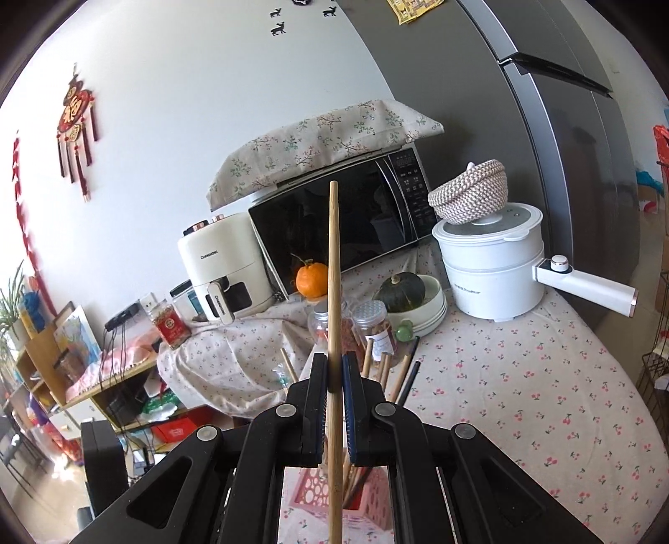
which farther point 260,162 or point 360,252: point 360,252
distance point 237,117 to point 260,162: 47.0 cm
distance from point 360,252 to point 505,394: 46.9 cm
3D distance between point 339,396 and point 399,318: 36.1 cm
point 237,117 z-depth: 73.7 cm
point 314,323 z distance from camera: 57.4 cm
